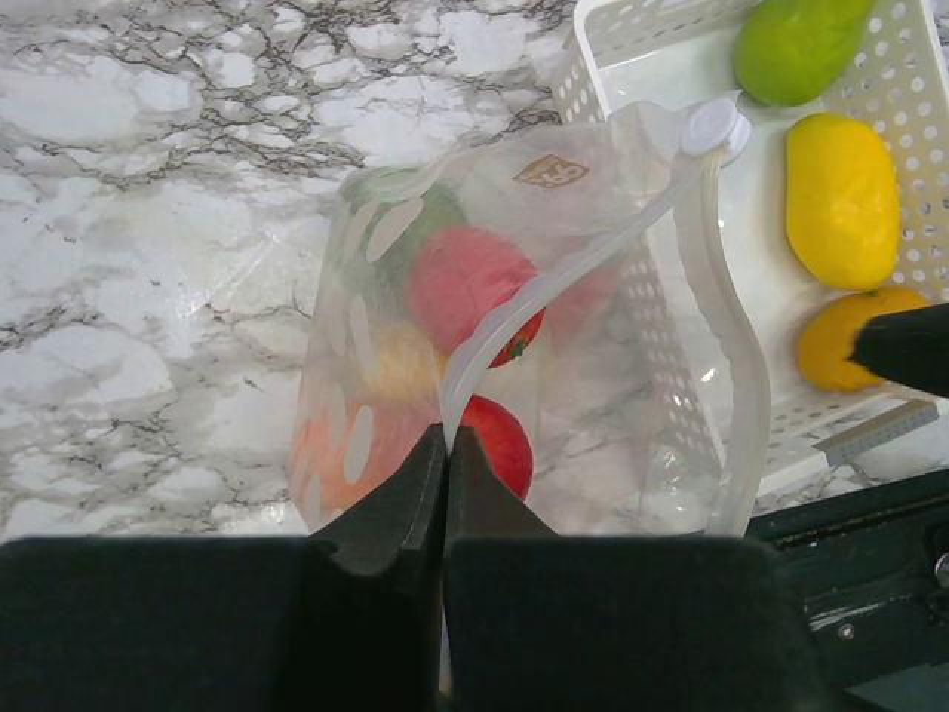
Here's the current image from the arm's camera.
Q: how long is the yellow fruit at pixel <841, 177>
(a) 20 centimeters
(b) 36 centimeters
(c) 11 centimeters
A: c
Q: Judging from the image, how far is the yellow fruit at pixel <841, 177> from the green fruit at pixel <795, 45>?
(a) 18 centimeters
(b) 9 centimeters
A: b
